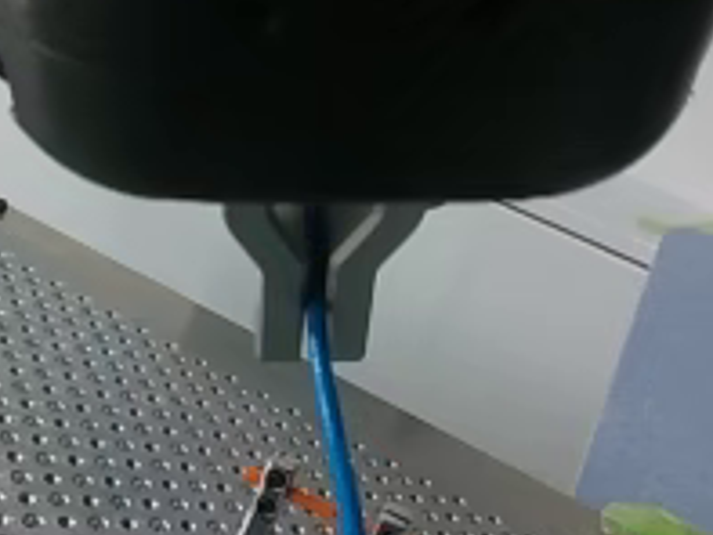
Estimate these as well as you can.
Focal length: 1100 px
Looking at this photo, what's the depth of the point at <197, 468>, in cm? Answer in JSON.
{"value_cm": 51.9}
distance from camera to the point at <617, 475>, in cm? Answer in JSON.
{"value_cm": 75.0}
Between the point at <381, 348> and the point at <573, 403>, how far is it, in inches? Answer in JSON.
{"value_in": 7.6}
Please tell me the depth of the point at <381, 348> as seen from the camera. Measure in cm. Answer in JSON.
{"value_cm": 113.9}
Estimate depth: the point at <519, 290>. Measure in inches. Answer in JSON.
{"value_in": 42.5}
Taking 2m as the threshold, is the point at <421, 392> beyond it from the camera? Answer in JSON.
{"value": false}
